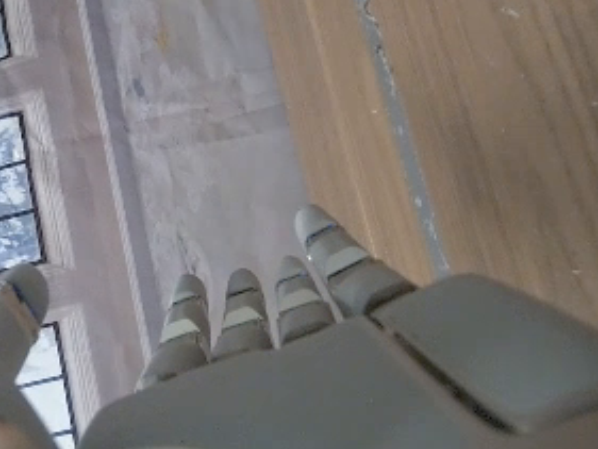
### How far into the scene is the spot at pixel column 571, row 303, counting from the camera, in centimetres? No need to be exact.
19

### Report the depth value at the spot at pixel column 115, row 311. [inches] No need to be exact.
18

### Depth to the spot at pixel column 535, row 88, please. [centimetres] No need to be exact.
18

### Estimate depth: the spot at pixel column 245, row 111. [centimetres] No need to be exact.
52

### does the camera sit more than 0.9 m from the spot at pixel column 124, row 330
No

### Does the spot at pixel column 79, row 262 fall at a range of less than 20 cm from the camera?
No

